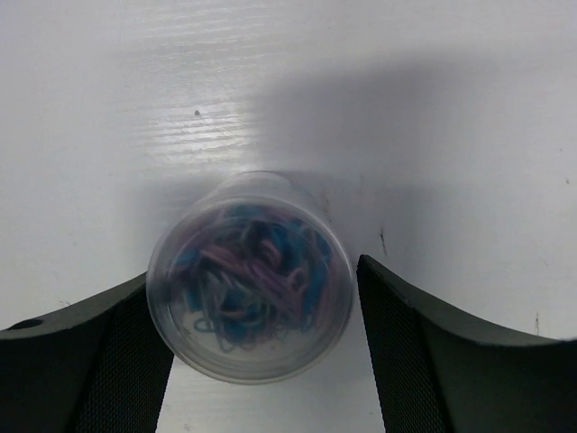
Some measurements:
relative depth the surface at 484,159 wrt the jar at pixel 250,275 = 3.9 centimeters
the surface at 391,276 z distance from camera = 11.6 centimeters
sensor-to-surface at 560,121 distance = 13.8 centimeters
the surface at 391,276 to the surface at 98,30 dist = 13.7 centimeters
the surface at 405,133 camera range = 13.8 centimeters
